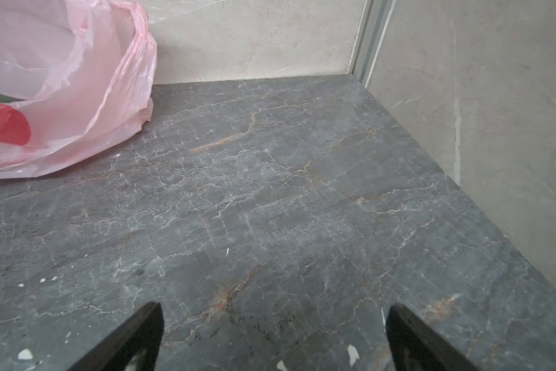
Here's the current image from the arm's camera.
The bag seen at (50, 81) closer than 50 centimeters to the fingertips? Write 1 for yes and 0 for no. 1
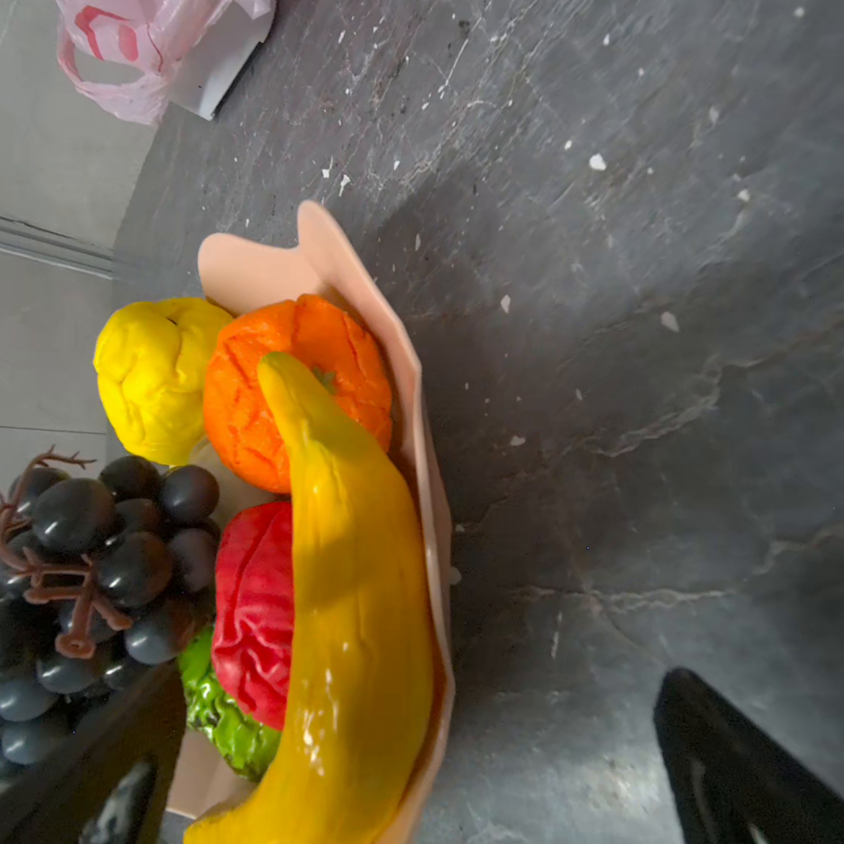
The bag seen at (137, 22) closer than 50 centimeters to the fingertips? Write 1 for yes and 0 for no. 1
